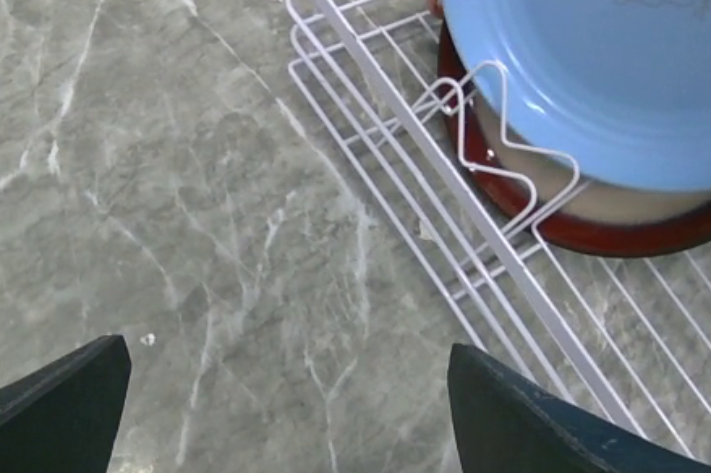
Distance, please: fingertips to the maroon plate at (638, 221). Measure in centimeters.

The maroon plate at (638, 221) is 27.3 centimeters away.

